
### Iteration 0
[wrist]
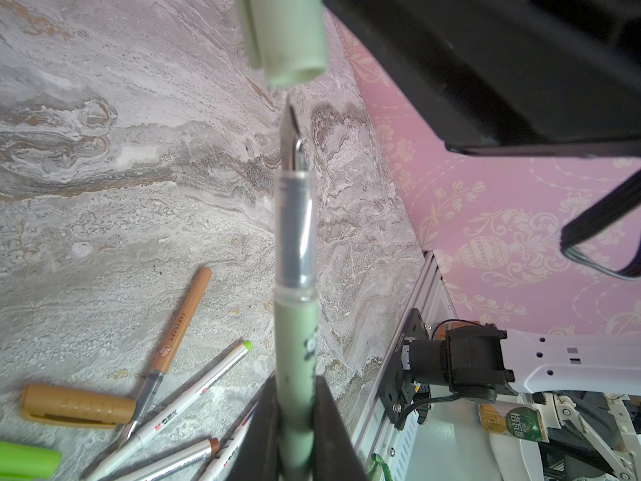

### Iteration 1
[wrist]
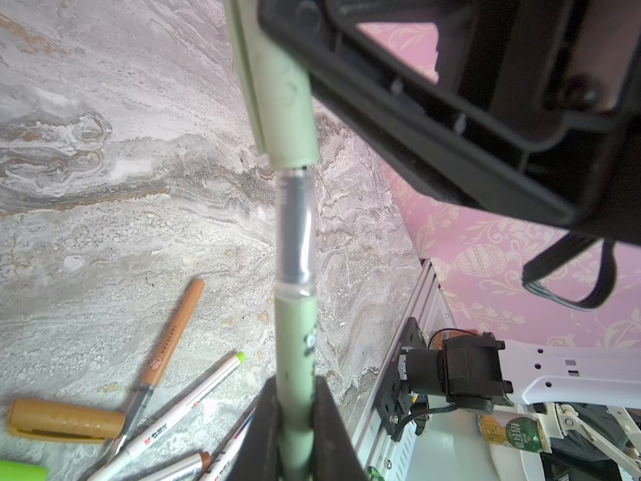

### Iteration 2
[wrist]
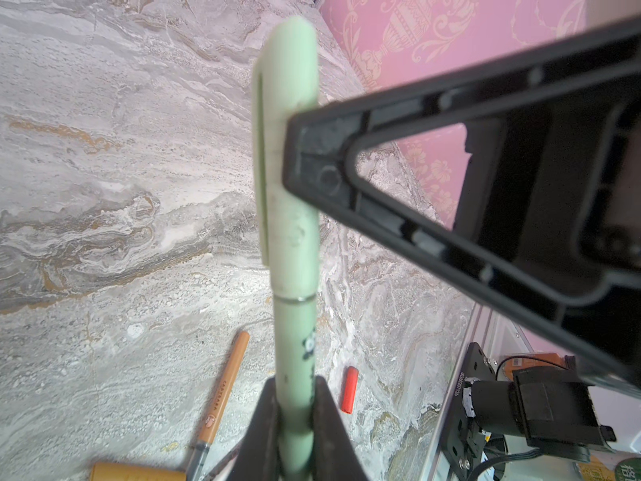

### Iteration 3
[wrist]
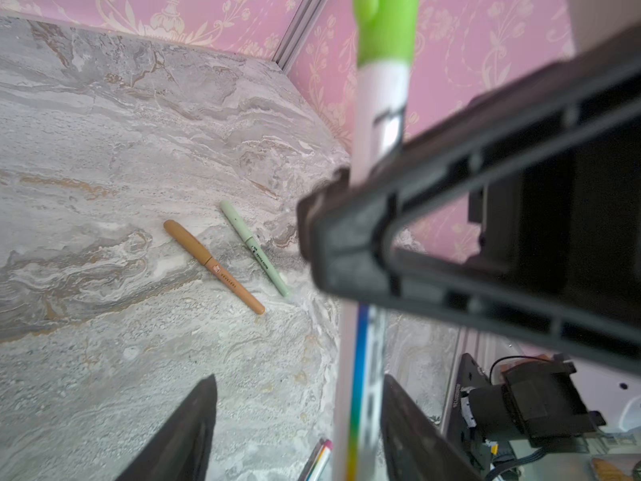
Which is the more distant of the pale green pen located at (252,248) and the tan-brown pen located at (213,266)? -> pale green pen
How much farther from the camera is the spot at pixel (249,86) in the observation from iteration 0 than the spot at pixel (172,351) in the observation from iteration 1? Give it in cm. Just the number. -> 12.8
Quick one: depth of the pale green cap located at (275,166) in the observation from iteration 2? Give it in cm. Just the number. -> 5.8
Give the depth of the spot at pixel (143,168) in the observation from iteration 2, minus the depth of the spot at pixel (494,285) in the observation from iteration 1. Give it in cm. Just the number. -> -44.0
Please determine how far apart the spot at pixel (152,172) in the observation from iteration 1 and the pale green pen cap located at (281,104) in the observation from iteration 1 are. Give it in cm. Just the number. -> 21.6
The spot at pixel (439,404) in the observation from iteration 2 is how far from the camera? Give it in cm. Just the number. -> 40.1
